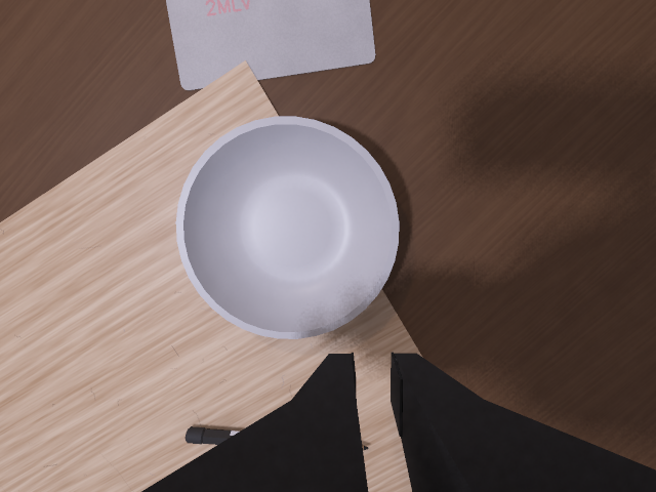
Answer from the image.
quick check: the bowl at (287, 228) left or right of the tool tip
Reply in plain English.
Answer: left
How big is the gap between the gripper tips and point (562, 374) (centimeters)? Reply in plain English.
Answer: approx 11.6 cm
Which way to point (173, 114) from the tool tip, left or right? Reply in plain English.
Answer: Left, that's it.
